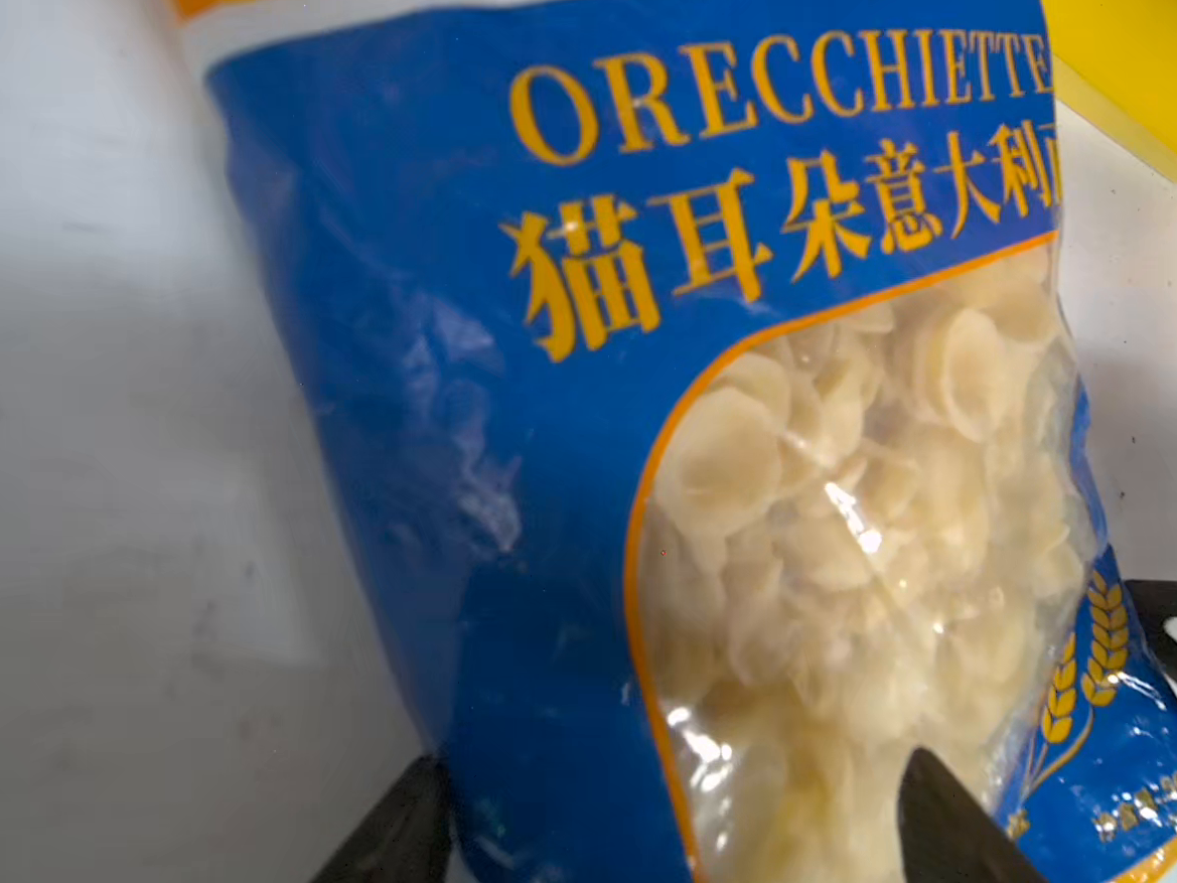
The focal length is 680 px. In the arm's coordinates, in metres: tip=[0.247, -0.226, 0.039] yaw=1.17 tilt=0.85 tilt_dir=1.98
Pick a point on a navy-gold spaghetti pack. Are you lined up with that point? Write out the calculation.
Navy-gold spaghetti pack: at (624, 69)
Where the gripper would land if it went straight down: (664, 786)
Error right in the picture ≈ -0.015 m
Error up in the picture ≈ 0.087 m
Picture right, in the arm's axes = (cos(yaw), sin(yaw)) = (cos(1.17), sin(1.17)) = (0.390, 0.921)
Picture up, in the arm's axes = (-sin(yaw), cos(yaw)) = (-0.921, 0.390)
Move = error right × picture right + error up × picture up = -0.015 × (0.390, 0.921) + 0.087 × (-0.921, 0.390) = (-0.086, 0.020) m
New position = tip + move = (0.247, -0.226) + (-0.086, 0.020) = (0.161, -0.206) m
Distance to move = √((-0.086)² + 0.020²) = 0.088 m
Lined up (within 0.02 m)? 0.088 ≥ 0.02, so no
